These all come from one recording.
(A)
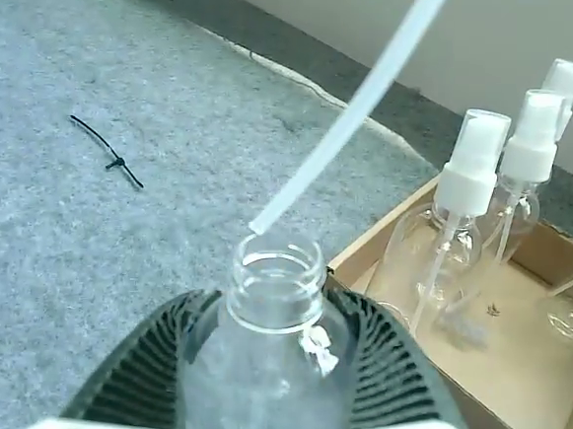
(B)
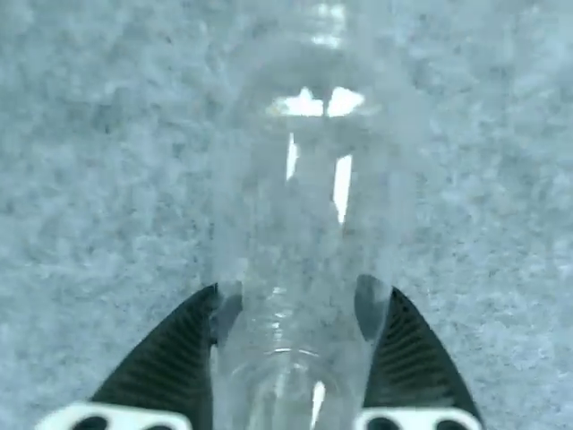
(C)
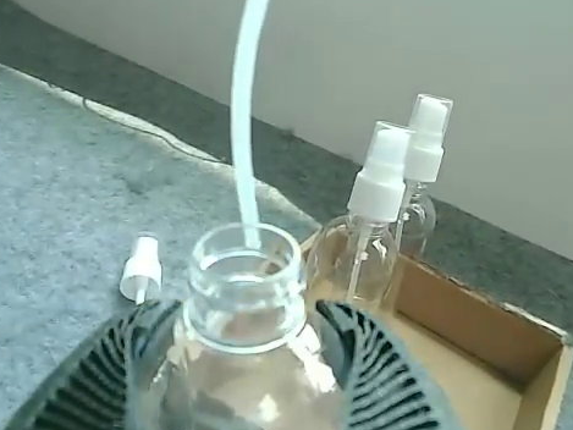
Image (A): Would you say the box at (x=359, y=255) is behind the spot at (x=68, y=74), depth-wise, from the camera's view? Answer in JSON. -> {"result": false}
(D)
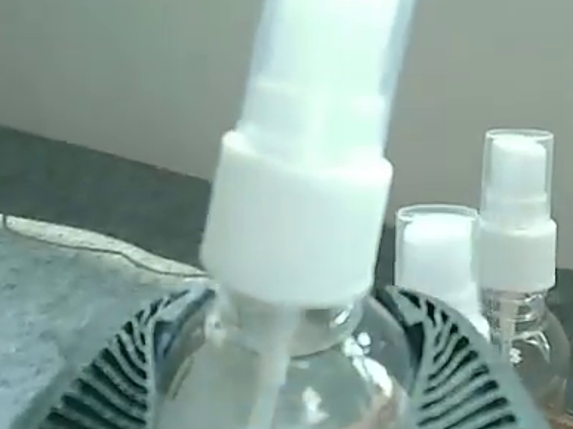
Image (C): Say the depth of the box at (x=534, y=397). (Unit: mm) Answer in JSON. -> {"result_mm": 296}
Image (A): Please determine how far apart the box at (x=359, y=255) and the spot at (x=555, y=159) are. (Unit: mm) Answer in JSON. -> {"result_mm": 287}
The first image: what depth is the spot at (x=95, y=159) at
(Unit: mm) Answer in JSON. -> {"result_mm": 345}
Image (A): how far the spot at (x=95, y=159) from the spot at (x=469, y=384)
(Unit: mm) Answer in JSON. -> {"result_mm": 301}
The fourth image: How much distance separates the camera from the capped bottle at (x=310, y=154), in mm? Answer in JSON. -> {"result_mm": 89}
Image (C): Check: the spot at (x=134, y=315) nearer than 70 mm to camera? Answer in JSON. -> {"result": false}
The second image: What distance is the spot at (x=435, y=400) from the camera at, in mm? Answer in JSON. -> {"result_mm": 80}
